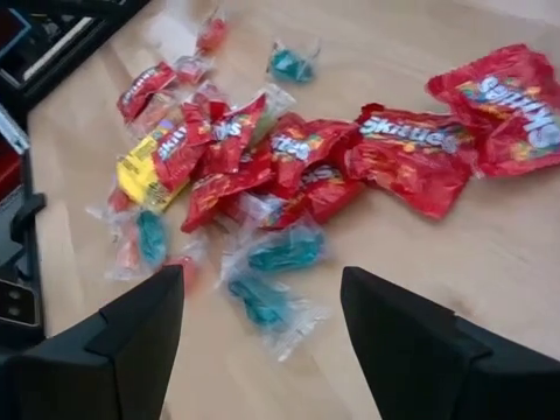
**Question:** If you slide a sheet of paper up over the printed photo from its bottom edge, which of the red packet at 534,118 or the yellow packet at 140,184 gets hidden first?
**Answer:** the yellow packet

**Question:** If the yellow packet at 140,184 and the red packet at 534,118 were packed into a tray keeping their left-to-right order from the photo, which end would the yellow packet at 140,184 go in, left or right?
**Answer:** left

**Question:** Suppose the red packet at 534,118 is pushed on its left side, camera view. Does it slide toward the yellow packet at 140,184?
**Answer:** no

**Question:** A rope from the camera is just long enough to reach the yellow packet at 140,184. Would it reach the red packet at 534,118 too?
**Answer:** yes

